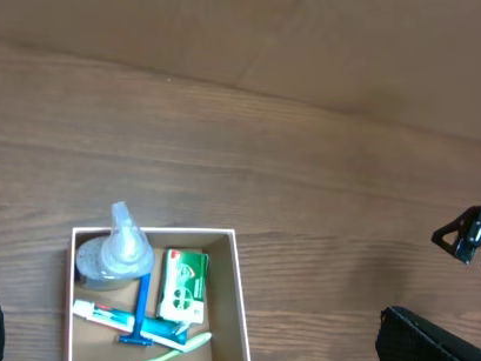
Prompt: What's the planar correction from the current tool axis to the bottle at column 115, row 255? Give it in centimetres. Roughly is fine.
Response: 7 centimetres to the left, then 14 centimetres down.

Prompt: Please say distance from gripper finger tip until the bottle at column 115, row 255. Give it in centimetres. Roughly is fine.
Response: Around 26 centimetres.

